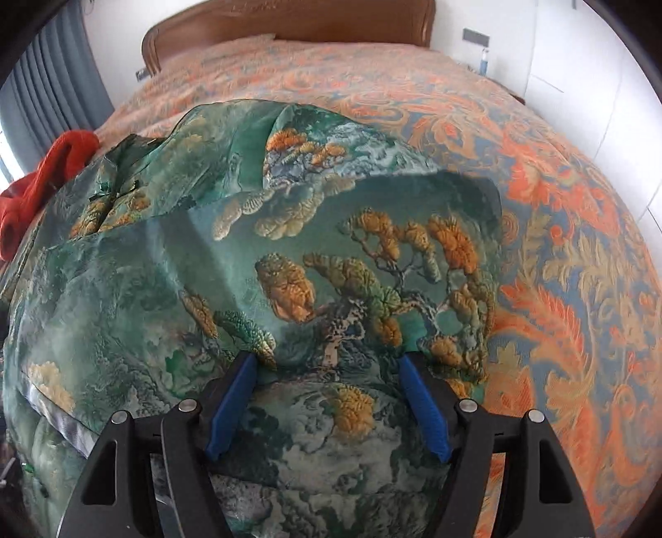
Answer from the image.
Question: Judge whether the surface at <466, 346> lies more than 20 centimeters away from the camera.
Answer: No.

